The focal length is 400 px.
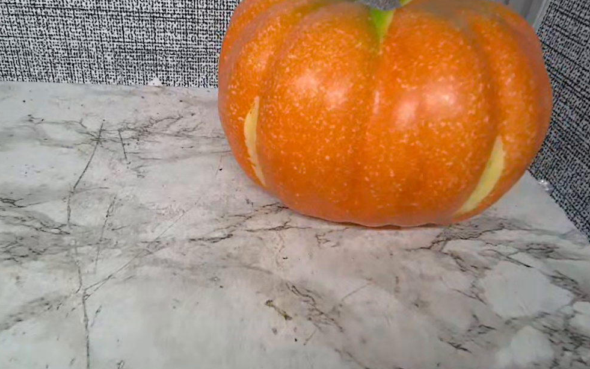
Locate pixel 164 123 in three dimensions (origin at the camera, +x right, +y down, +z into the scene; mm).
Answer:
(-129, -55, 382)

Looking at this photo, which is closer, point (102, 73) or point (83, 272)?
point (83, 272)

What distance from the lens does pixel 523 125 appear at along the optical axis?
225 mm

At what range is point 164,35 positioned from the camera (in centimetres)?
44.5

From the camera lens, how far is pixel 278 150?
0.763 feet

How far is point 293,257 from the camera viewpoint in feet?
0.89

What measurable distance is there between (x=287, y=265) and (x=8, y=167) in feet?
0.81

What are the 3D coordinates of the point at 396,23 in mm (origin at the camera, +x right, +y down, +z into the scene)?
(53, -81, 226)

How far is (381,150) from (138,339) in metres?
0.16

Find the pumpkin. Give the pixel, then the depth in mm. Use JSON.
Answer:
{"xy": [377, 119], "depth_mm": 214}

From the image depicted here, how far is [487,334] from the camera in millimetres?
244

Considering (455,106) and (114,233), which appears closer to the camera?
(455,106)

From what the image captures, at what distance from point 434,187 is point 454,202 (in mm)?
22

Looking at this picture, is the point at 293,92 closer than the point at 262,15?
Yes

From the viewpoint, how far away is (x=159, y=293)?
0.785 ft

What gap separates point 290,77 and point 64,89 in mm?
315

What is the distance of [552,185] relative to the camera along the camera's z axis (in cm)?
41.8

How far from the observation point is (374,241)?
11.44 inches
